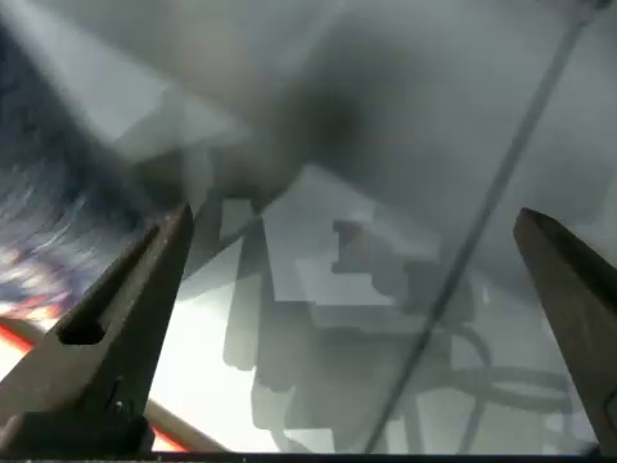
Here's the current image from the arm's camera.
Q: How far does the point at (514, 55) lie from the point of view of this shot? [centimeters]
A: 23.0
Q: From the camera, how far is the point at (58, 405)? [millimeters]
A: 64
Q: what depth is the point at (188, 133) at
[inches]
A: 8.7
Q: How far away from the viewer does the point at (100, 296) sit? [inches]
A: 3.4
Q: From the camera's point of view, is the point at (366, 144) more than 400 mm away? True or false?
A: false
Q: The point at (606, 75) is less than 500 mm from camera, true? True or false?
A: true
